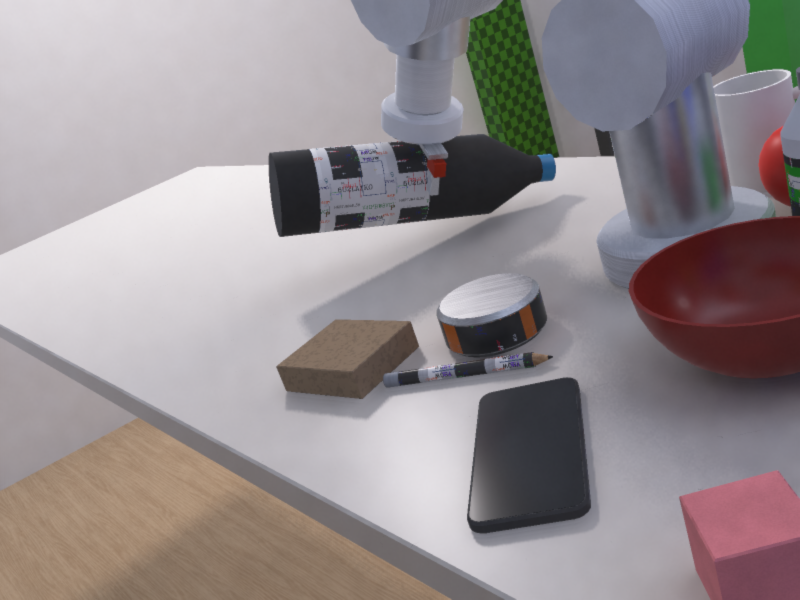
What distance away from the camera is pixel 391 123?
0.857 meters

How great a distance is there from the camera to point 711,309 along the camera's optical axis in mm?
594

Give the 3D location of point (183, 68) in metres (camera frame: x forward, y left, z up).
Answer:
(2.849, 0.721, 0.771)

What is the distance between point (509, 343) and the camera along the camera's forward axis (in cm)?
65.5

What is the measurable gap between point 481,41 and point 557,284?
2.767 meters

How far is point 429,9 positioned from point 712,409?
0.421 m

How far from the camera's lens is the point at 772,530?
34.9cm

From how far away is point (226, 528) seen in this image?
7.116ft

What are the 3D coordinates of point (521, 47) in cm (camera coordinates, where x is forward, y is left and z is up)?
(345.9, -49.1, 102.0)

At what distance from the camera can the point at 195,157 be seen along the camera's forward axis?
2.921m

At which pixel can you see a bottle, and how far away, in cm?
[395, 183], 87.7 cm

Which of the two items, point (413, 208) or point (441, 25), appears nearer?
point (441, 25)

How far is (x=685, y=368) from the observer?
0.563 meters

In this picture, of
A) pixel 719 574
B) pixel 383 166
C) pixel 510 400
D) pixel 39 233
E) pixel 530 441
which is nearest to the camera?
pixel 719 574

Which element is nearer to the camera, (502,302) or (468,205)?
(502,302)

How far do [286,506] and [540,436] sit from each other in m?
1.745

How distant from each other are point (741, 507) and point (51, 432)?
2.813 metres

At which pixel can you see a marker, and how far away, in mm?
(464, 369), 640 mm

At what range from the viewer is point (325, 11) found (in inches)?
120.80
